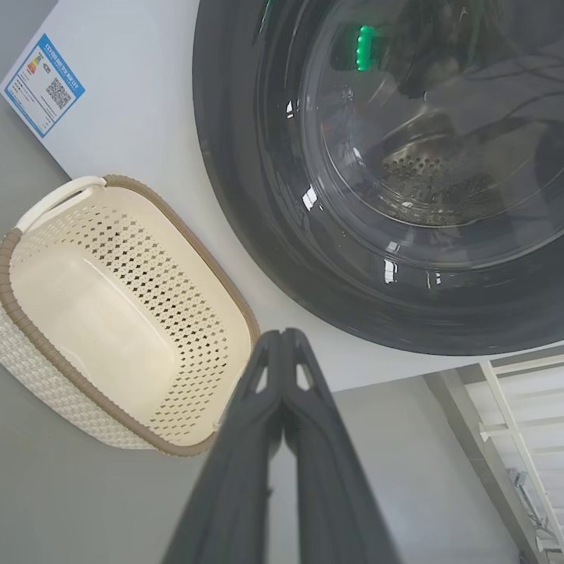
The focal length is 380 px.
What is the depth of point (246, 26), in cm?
31.1
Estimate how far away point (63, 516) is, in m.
0.369
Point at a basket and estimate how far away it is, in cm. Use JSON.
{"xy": [113, 318], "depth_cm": 49.2}
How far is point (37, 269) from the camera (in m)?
0.433
